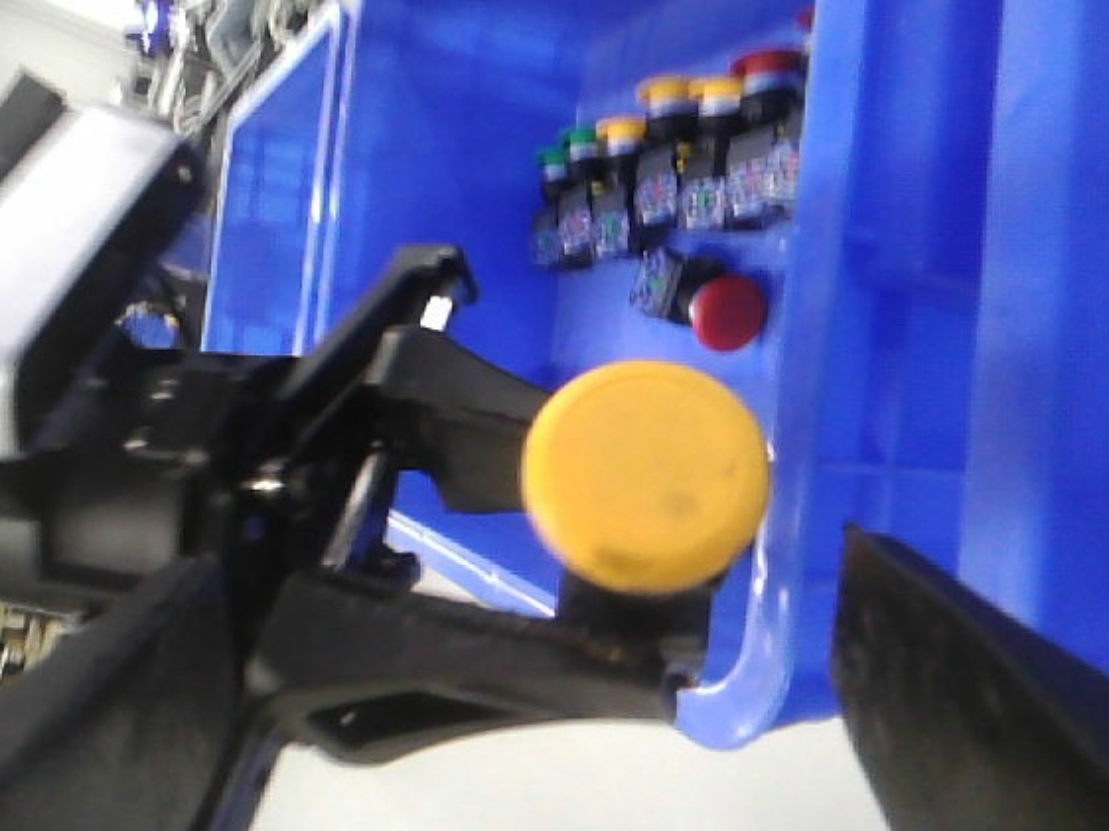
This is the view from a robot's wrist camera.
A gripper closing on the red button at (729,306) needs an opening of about 3.6 centimetres.
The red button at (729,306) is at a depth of 46.5 centimetres.
